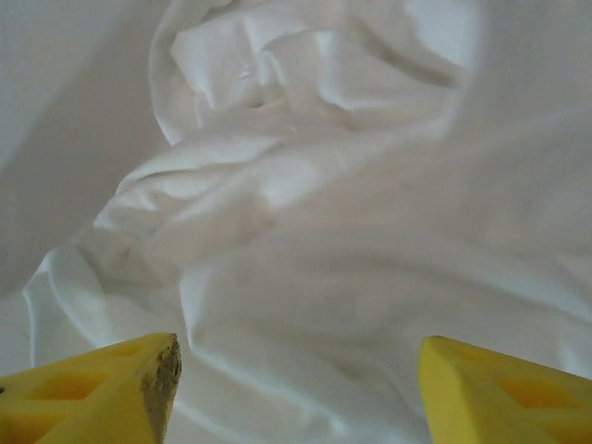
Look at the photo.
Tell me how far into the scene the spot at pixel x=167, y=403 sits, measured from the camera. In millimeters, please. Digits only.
89
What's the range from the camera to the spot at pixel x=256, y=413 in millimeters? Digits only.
159
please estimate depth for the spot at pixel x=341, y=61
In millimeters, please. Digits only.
185
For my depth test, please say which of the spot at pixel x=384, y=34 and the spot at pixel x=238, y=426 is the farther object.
spot at pixel x=384, y=34
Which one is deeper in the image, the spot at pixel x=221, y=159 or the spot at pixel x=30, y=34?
spot at pixel x=30, y=34
